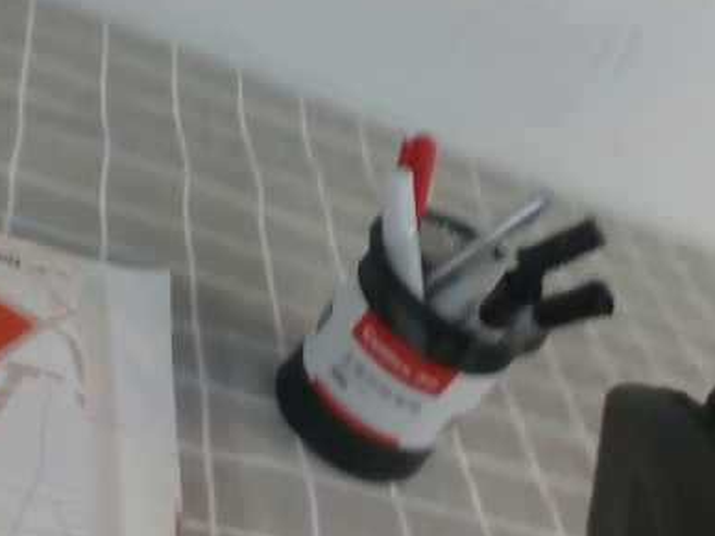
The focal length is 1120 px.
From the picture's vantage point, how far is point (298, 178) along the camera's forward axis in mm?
697

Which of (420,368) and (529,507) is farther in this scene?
(529,507)

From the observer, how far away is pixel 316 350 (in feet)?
1.675

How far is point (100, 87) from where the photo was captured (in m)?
0.660

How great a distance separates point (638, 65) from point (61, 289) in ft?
1.772

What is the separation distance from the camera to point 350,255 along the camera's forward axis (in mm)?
660

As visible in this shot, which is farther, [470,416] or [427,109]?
[427,109]

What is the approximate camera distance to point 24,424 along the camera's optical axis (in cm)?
35.5

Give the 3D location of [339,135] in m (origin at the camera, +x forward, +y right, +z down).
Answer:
(0.770, -0.013, -0.091)

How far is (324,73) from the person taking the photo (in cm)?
78.9

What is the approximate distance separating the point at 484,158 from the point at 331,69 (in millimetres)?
144

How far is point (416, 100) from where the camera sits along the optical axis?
0.819m

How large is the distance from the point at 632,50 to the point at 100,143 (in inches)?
15.83

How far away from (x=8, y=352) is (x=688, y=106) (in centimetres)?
62.1

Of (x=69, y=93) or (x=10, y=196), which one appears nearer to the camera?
(x=10, y=196)

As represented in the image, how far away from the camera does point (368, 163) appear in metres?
0.760

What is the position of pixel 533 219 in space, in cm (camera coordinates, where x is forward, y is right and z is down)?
(52.1, 8.0, -2.3)

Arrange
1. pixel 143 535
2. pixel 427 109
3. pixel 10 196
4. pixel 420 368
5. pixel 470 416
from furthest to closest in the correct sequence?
pixel 427 109 → pixel 470 416 → pixel 10 196 → pixel 420 368 → pixel 143 535

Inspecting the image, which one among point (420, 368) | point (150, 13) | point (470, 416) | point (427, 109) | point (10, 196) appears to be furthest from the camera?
point (427, 109)

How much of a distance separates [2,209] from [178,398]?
0.130 meters

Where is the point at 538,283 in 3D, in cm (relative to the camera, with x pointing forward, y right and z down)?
(50.9, 8.0, 0.7)

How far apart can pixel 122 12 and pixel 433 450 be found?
1.246 ft

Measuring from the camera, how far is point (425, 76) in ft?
2.646
